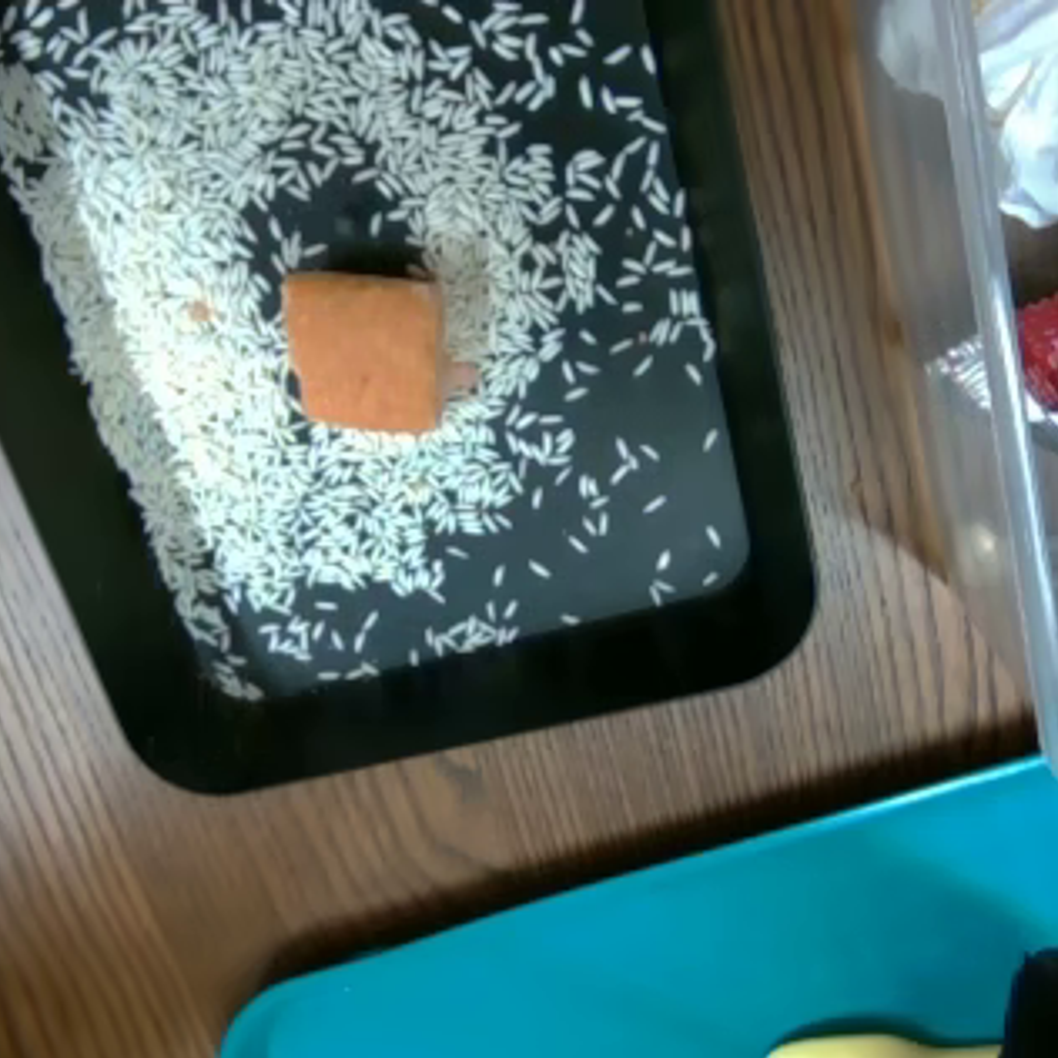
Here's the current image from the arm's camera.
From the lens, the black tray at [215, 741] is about 31.6 cm away.
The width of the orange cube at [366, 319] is 3.7 cm.
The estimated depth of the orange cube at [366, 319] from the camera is 26.4 cm.
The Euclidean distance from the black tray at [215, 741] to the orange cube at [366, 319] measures 13.0 cm.
